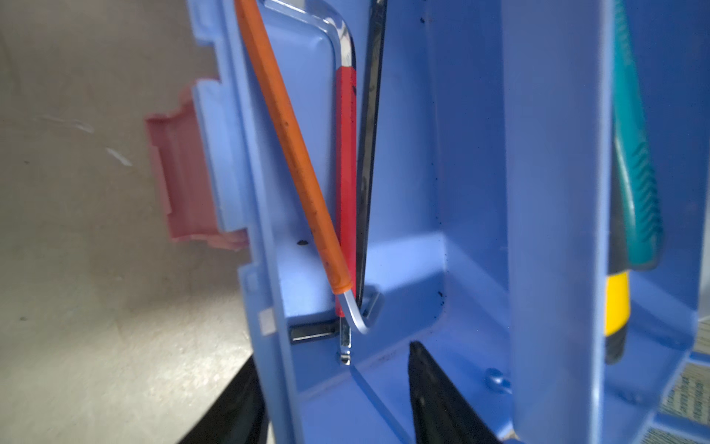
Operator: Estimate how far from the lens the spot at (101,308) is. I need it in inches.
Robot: 4.1 inches
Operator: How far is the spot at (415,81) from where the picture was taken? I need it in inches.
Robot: 6.2 inches
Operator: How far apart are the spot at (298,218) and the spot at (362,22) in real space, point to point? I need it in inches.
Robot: 4.3 inches
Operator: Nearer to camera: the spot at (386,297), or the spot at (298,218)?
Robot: the spot at (298,218)
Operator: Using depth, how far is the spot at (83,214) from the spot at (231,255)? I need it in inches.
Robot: 2.3 inches
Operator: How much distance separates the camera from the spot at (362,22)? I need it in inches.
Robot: 5.5 inches
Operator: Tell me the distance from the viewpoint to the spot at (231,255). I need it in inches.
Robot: 5.0 inches
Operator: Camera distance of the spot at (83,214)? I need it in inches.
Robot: 3.9 inches
